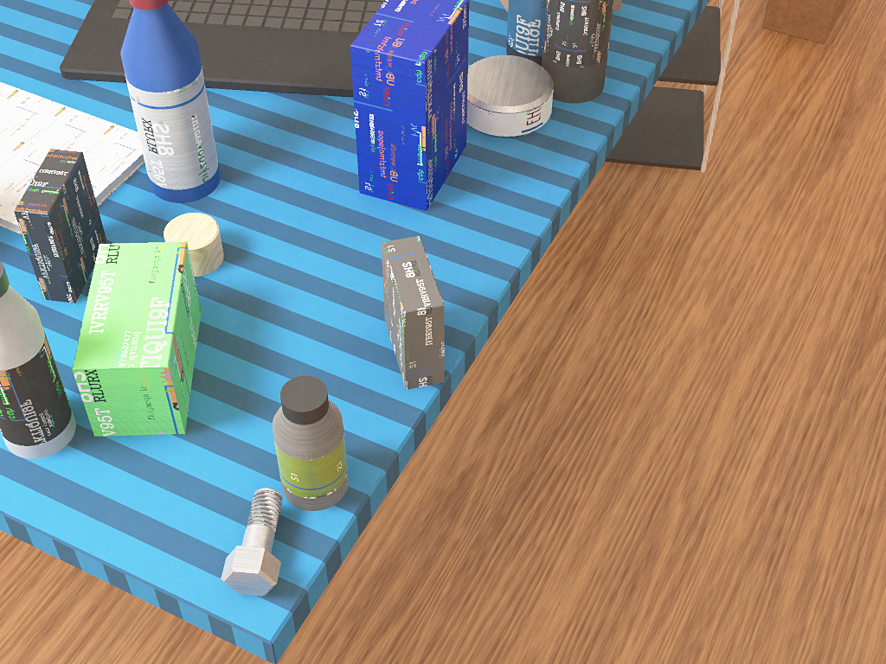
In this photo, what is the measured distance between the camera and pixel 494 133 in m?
1.107

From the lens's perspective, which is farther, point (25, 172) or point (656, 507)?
point (656, 507)

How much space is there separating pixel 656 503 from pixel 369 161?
1040mm

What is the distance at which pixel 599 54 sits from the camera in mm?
1116

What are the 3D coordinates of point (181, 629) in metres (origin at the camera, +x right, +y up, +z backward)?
(-0.371, -0.423, -1.759)

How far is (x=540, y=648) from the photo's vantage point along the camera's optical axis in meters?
1.740

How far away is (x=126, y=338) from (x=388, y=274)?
0.188 m

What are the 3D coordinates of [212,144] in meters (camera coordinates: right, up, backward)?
(-0.193, 0.157, -1.040)

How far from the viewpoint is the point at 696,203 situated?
93.42 inches

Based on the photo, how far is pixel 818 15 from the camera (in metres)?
2.684

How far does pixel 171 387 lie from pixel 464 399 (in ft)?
3.999

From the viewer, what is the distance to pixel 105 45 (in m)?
1.189

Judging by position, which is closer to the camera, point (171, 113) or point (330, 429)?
point (330, 429)

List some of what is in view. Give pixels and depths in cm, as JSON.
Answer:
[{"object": "bottle", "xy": [310, 445], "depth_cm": 79.1}]

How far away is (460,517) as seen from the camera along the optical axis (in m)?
1.888

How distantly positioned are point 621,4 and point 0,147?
61.9 centimetres

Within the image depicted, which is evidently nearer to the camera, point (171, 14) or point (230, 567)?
point (230, 567)

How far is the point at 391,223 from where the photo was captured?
1037 millimetres
